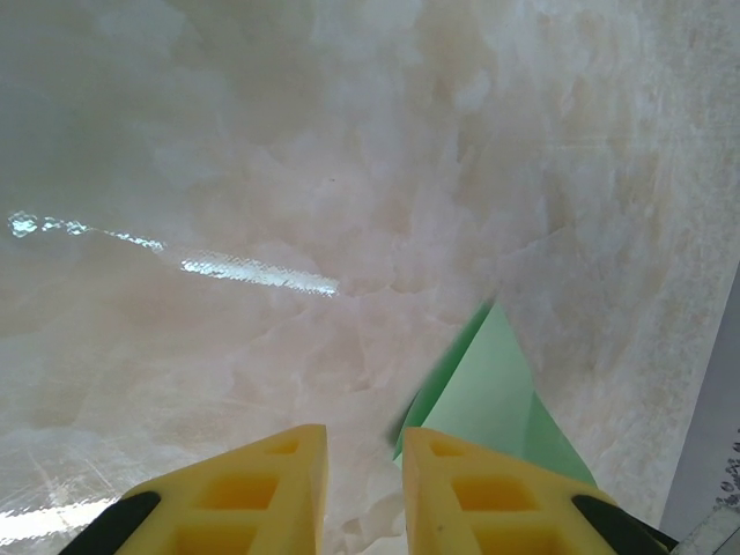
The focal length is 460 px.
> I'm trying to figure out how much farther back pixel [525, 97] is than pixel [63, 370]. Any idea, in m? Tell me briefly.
Compared with pixel [63, 370], pixel [525, 97] is farther from the lens by 0.103 m.
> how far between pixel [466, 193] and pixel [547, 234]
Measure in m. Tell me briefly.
A string stretched from pixel [466, 193] to pixel [547, 234] would measure 0.082 m.
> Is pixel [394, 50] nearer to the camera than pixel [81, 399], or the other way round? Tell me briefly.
Of pixel [81, 399] and pixel [394, 50], nearest the camera position is pixel [81, 399].
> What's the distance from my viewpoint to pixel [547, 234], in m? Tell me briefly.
The z-distance from the camera to pixel [547, 234] is 0.264 m.
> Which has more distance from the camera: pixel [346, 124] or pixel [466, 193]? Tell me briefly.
Seen from the camera, of pixel [466, 193] and pixel [346, 124] the further one is pixel [466, 193].
